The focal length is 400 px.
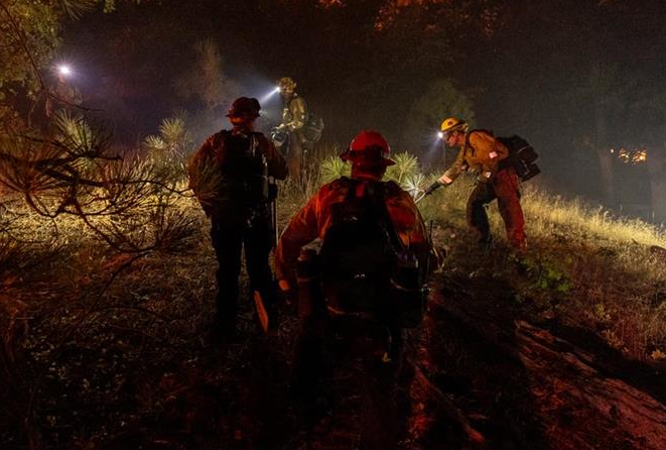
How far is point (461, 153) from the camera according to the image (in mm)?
6984

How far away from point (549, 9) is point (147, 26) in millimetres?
18329

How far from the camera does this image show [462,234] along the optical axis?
7.70m

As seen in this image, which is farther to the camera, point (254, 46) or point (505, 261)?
point (254, 46)

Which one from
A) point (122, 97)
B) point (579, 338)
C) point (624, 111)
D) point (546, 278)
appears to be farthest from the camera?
point (624, 111)

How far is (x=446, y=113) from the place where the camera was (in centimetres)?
1505

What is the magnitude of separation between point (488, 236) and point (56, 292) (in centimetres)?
670

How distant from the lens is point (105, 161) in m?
1.56

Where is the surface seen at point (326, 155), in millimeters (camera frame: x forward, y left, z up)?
(11233, 227, 2027)

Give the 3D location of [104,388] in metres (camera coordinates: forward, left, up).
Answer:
(2.78, 1.62, -1.13)

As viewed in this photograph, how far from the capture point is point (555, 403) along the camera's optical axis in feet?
11.5

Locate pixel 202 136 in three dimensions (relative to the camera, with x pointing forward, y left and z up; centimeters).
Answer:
(1280, 443, 300)

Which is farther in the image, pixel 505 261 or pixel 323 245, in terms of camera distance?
pixel 505 261

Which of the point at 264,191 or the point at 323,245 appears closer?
the point at 323,245

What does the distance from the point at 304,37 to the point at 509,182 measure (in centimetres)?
1160

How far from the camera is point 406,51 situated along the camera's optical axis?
15.9m

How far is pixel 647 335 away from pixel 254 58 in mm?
13831

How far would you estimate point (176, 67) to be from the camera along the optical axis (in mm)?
12652

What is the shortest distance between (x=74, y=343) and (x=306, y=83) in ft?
47.5

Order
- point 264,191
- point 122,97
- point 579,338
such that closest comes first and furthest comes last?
1. point 264,191
2. point 579,338
3. point 122,97

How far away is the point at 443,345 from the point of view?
404cm

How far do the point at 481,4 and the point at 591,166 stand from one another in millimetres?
11140

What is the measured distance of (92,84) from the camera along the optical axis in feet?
39.6
